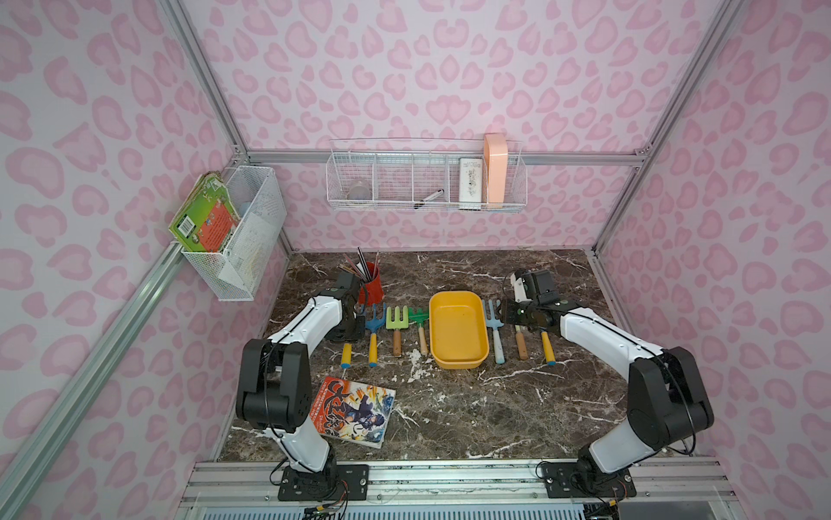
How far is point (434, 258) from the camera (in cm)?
121.9
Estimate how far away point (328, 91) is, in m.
0.851
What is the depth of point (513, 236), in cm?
124.4
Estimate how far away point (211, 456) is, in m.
0.835
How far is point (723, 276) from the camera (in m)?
0.764
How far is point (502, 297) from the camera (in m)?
1.095
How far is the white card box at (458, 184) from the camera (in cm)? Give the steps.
True size ≈ 14.9 cm
Endpoints: (458, 209), (459, 158)
Size in the image = √((459 − 458)² + (209 − 158)²) = 51 px
Focal length ≈ 320 px
Depth = focal length × true size ÷ size in the image = 320 × 14.9 ÷ 51 = 93.5 cm
